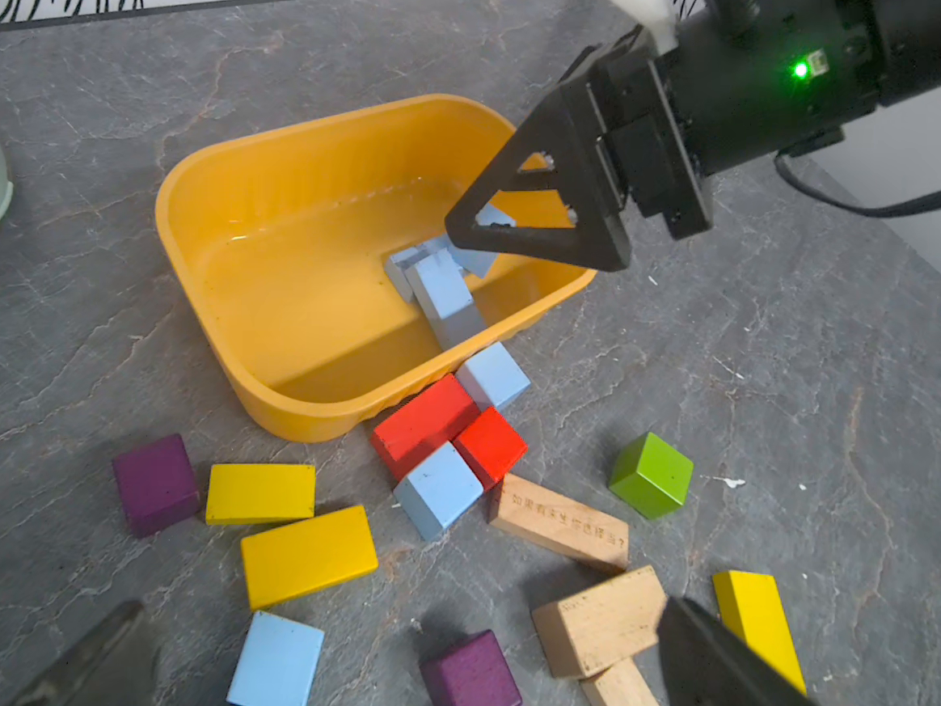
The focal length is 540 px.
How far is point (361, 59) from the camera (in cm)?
48.8
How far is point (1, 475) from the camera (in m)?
0.25
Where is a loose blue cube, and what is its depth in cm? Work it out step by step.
Position in the image: (277, 667)
Opposite edges: (240, 656), (313, 678)
Size in the image = √((313 − 240)² + (678 − 656)²) = 76 px
Physical size ≈ 3.0 cm
Depth = focal length × physical size ÷ size in the image = 540 × 3.0 ÷ 76 = 21.3 cm
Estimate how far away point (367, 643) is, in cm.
25.1
